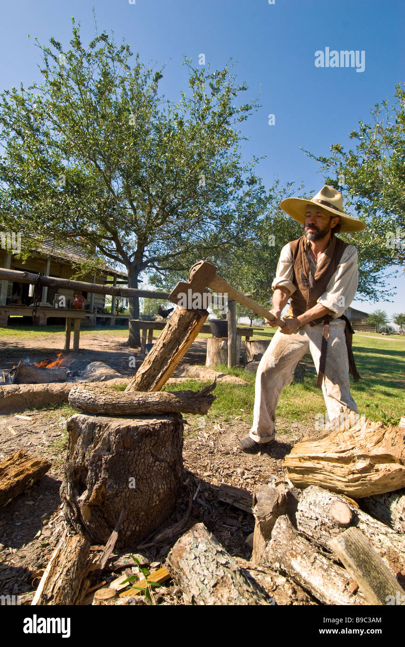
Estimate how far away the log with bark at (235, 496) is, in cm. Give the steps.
Edges: (217, 491), (252, 503)
Actual size ≈ 29.7 cm
Apparent size = √((252 − 217)² + (503 − 491)²) = 37 px
Focal length ≈ 310 px
Depth = focal length × actual size / apparent size = 310 × 29.7 / 37 = 248.8 cm
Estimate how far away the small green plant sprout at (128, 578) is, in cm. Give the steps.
Edges: (154, 561), (119, 597)
Actual size ≈ 26.3 cm
Apparent size = √((154 − 119)² + (597 − 561)²) = 50 px
Depth = focal length × actual size / apparent size = 310 × 26.3 / 50 = 163.1 cm
